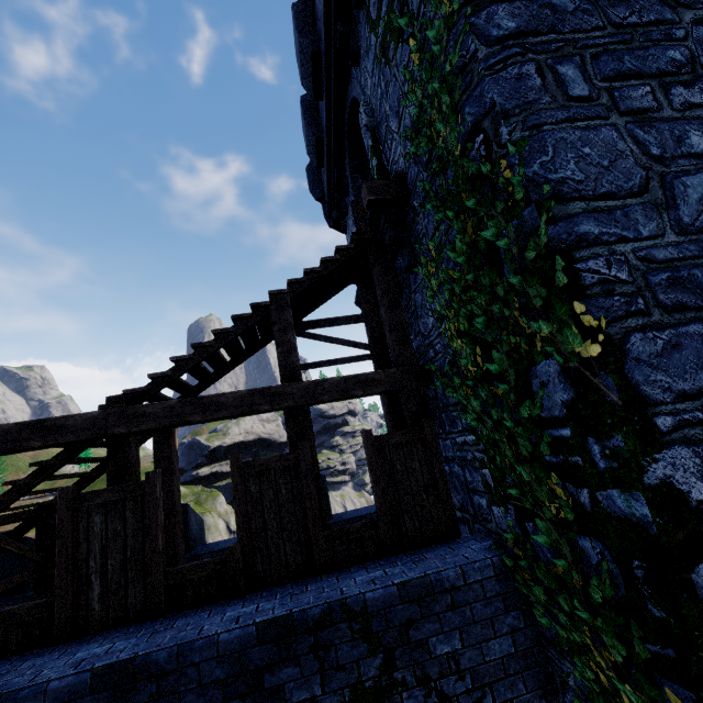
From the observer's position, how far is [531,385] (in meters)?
3.27

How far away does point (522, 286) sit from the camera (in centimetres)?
303

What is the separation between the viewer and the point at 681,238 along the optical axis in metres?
2.84

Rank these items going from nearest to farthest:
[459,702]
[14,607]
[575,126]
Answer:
[575,126] < [459,702] < [14,607]

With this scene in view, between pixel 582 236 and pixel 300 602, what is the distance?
4.53m

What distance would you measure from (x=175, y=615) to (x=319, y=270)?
5327 millimetres

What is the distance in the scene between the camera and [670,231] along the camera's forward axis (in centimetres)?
285

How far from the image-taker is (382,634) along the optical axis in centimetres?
369

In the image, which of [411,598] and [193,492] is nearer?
[411,598]

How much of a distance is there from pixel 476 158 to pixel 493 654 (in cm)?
521

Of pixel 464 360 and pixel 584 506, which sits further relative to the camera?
pixel 464 360

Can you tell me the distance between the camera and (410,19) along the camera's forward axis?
4379mm

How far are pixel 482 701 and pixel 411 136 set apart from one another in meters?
6.82

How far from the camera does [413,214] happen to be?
18.5ft

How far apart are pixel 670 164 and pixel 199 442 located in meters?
80.6

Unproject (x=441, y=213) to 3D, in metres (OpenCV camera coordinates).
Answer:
(1.11, -1.71, 4.36)

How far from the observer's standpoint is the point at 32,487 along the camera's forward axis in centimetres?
508

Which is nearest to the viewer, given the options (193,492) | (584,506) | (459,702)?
(584,506)

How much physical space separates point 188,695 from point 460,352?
183 inches

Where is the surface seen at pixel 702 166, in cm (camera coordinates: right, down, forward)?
(305, -161, 305)

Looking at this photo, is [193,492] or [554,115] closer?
[554,115]

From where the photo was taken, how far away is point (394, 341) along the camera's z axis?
627 centimetres

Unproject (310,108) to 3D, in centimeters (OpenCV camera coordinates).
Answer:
(-137, -810, 1170)
